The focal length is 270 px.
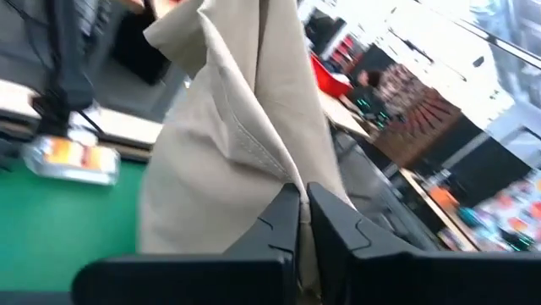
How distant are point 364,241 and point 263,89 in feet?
0.334

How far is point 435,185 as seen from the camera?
3.141m

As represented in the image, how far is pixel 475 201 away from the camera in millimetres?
3301

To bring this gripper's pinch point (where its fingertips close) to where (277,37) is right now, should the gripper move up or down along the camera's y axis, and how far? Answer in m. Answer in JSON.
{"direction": "up", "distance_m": 0.080}

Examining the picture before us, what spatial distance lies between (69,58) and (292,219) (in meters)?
0.622

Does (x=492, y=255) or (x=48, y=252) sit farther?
(x=48, y=252)

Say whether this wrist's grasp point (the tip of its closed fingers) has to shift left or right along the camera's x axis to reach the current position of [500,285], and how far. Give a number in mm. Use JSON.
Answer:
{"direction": "right", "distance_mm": 20}

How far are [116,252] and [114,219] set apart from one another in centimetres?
7.2

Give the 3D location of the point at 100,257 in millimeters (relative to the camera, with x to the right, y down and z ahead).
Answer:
(-311, 189, 495)

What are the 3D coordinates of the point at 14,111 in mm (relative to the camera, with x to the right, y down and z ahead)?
(-544, -89, 578)

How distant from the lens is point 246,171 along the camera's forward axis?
0.454 ft

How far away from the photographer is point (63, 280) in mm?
436

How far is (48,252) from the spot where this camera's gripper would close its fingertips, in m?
0.530

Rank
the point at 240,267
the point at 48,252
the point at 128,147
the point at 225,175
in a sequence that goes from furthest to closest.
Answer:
1. the point at 128,147
2. the point at 48,252
3. the point at 225,175
4. the point at 240,267

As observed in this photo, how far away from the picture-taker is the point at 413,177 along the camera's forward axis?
10.797ft

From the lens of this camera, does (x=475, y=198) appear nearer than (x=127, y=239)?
No

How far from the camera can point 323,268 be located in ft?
0.264

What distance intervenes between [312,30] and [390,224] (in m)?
2.907

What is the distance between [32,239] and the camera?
1.475 feet

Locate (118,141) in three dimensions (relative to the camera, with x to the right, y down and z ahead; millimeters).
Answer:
(-399, -33, 716)

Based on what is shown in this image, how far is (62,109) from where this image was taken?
1.798ft

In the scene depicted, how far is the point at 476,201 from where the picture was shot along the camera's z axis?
3.296 m

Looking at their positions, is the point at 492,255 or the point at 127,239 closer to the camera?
the point at 492,255

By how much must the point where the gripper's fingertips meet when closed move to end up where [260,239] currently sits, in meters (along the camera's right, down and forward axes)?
(-0.013, 0.001, -0.046)

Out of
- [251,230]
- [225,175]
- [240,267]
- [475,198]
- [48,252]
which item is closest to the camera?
[240,267]

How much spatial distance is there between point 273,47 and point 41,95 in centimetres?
61.7

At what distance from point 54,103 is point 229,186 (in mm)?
588
